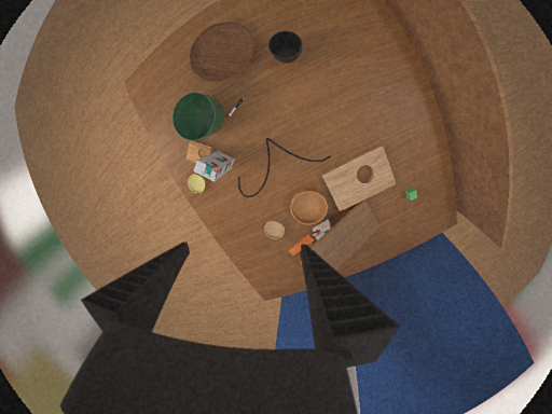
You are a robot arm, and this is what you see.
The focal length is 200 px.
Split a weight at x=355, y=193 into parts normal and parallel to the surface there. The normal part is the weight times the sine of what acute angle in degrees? About 90 deg
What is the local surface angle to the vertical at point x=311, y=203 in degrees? About 90 deg
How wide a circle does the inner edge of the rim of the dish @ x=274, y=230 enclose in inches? About 2 inches
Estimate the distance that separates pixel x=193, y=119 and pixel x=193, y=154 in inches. About 4 inches
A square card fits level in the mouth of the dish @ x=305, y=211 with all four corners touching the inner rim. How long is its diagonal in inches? About 3 inches
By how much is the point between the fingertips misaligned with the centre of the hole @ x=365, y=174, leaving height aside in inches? About 8 inches
